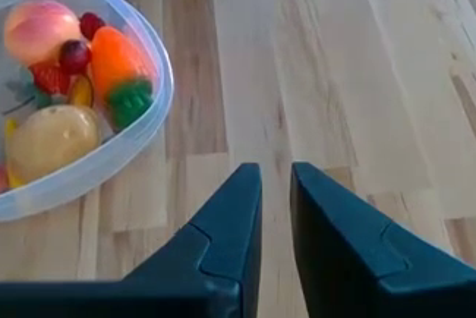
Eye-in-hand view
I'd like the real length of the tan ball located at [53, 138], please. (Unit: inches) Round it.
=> about 2 inches
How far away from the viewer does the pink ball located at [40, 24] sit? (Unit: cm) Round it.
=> about 33 centimeters
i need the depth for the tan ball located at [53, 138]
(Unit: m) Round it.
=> about 0.29 meters
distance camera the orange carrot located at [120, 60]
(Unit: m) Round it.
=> about 0.33 meters
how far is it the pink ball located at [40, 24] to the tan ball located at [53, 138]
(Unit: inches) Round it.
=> about 4 inches
